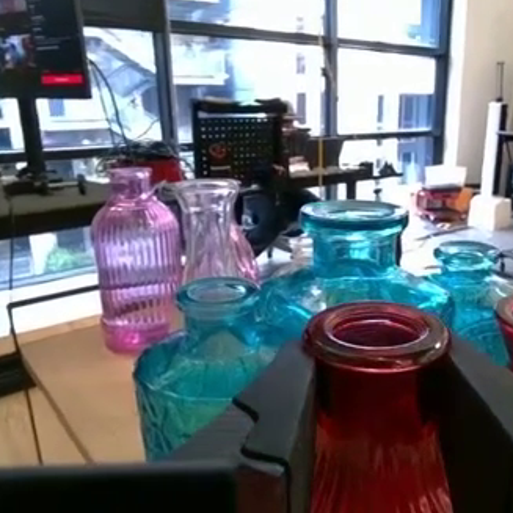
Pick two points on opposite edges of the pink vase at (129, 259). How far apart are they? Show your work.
Physical size ~ 5.9 cm
Endpoints: (96, 264), (181, 253)
Size in pixels = sqrt((181 - 96)**2 + (264 - 253)**2) = 86 px
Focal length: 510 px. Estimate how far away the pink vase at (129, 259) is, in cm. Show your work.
Distance = focal length * physical size / size in pixels = 510 * 5.9 / 86 = 35.0 cm
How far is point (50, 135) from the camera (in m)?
3.16
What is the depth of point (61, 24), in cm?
96.6
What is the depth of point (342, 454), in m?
0.10
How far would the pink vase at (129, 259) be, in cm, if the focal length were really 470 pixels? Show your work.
Distance = focal length * physical size / size in pixels = 470 * 5.9 / 86 = 32.2 cm
